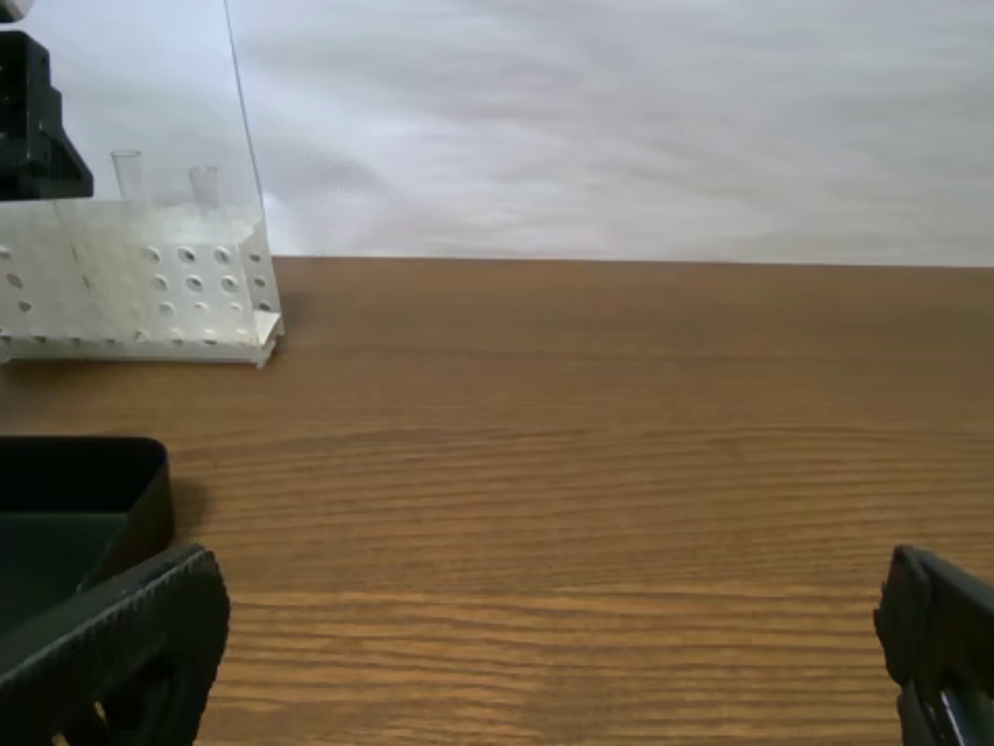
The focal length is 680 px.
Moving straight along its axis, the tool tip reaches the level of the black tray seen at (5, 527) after 143 mm.
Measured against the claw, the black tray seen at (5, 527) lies left.
